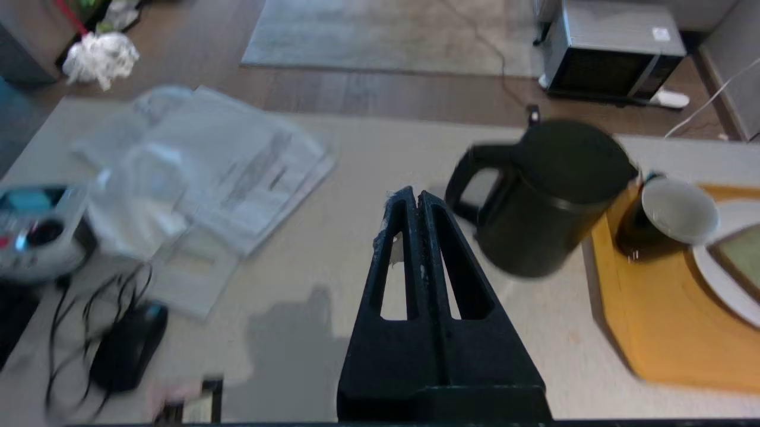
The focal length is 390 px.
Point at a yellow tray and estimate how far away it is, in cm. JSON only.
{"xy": [690, 344], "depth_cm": 48.7}
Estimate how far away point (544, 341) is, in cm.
49.5
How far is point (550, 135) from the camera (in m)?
0.419
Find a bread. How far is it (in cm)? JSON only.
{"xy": [734, 251], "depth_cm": 52.1}
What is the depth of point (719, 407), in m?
0.452
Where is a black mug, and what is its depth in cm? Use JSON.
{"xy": [566, 169], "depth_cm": 40.1}
